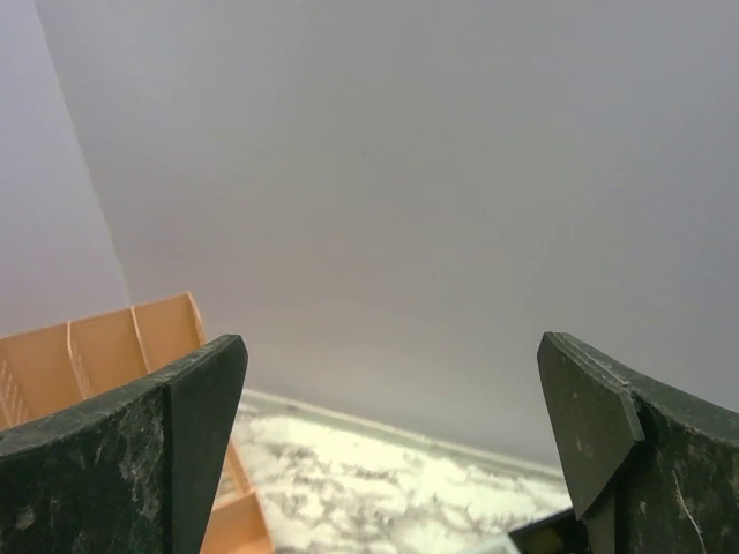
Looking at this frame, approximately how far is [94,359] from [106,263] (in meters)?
0.286

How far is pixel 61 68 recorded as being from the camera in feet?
2.904

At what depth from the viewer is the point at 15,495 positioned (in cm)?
6.6

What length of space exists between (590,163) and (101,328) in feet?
2.381

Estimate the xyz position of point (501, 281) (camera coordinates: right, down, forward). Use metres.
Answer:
(0.187, 0.006, 0.690)

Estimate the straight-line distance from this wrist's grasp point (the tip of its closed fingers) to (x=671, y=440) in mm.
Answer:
86

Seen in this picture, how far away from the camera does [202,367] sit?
0.396ft

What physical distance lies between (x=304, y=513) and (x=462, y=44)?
66.9cm

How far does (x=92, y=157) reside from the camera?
0.941 meters

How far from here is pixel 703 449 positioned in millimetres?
64

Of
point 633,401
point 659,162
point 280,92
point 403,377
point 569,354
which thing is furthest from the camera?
point 403,377

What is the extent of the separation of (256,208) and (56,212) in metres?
0.374

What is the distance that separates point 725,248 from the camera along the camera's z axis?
0.550 meters

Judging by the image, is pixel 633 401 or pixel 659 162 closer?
pixel 633 401

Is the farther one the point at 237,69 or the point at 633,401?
the point at 237,69

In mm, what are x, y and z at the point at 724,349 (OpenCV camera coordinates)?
(455, 93, 597)

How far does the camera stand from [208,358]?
4.91 inches

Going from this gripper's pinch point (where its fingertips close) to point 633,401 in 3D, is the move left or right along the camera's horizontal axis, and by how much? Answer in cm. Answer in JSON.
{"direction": "right", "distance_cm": 4.1}

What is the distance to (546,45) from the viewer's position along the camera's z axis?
54.7 cm

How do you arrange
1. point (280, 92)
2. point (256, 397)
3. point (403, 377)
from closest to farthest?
point (280, 92) < point (403, 377) < point (256, 397)

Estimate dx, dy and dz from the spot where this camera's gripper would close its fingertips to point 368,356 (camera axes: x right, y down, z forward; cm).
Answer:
(-0.6, 11.5, 70.3)

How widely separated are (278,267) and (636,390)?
788 mm

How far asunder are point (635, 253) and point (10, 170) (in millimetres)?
938

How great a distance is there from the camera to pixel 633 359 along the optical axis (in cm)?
64.2

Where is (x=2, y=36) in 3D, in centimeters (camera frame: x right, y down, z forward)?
(-54.9, -36.2, 80.4)

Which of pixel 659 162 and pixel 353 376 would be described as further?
pixel 353 376

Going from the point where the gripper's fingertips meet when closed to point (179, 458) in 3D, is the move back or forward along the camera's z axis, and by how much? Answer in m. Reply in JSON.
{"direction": "back", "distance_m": 0.040}
